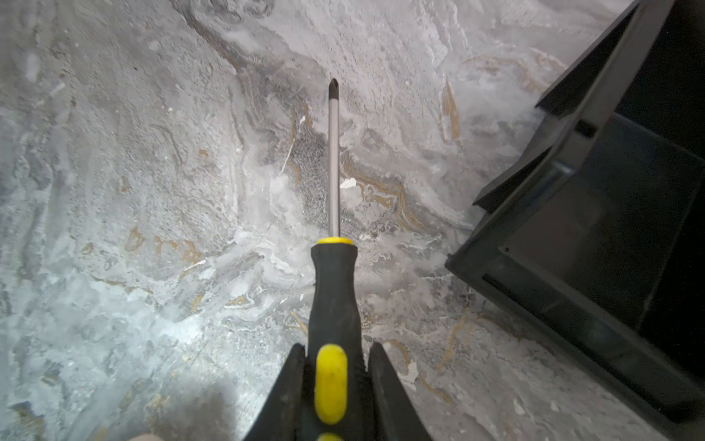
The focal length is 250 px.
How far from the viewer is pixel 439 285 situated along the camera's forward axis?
0.513 ft

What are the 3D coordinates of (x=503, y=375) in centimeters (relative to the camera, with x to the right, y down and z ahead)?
(9.4, 8.5, 14.2)

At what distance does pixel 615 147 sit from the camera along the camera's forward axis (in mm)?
171

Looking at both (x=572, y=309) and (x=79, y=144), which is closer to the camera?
(x=572, y=309)

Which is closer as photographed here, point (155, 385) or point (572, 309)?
point (572, 309)

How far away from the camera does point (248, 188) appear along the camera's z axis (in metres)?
0.180

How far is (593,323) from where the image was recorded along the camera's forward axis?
111 millimetres

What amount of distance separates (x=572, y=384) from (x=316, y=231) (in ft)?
0.561

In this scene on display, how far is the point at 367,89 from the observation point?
0.198m

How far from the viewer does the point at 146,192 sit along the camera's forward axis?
182mm

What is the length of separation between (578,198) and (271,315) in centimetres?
21.3

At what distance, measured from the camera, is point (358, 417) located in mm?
61

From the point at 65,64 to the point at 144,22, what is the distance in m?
0.076

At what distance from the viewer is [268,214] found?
0.174 m

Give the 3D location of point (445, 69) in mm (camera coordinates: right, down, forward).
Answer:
(84, -112, 199)

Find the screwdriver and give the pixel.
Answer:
[333,297]

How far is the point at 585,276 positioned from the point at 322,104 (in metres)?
0.208

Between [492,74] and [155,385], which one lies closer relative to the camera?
[155,385]
